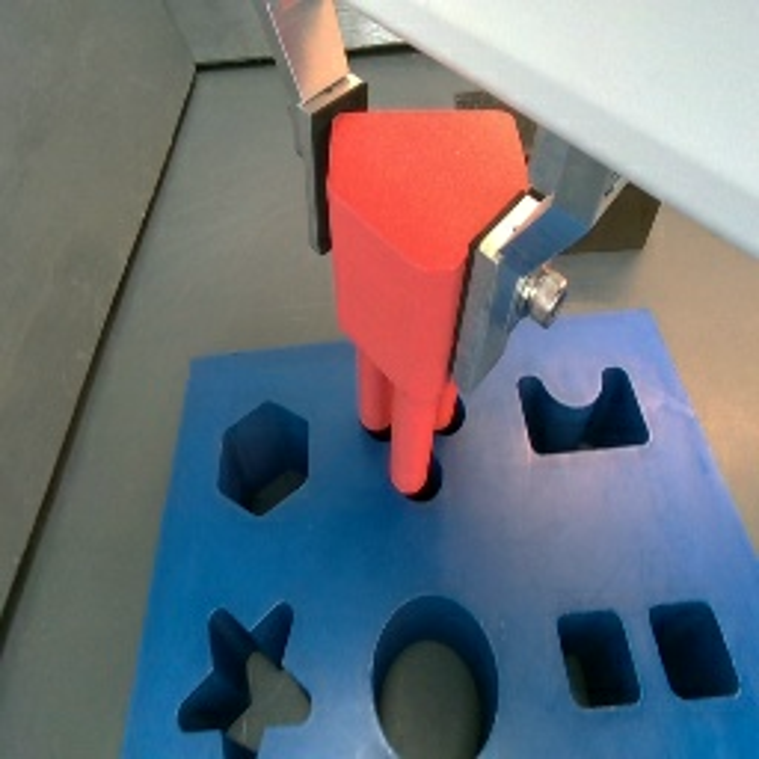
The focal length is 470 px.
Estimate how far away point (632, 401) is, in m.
0.205
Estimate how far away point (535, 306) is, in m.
0.113
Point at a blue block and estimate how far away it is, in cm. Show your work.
Location: (585, 555)
Edge pixels: (161, 535), (742, 535)
Apparent size = 742 - 161 = 581 px
True size ~ 22.5 cm
Depth = focal length * true size / apparent size = 470 * 22.5 / 581 = 18.2 cm
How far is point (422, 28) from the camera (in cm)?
8.1
